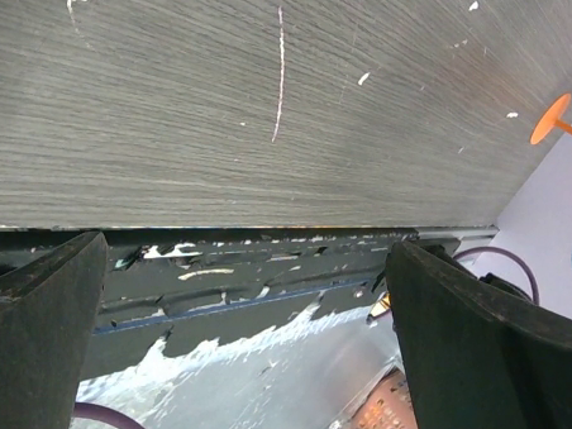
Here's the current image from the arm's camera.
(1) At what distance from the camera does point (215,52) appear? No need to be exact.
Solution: 0.21 metres.
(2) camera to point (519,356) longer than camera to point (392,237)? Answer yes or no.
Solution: No.
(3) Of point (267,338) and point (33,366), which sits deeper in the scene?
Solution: Point (267,338).
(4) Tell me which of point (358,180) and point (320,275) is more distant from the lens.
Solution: Point (320,275).
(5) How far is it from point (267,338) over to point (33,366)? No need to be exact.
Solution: 0.36 metres.
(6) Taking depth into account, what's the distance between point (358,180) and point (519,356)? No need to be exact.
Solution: 0.31 metres.
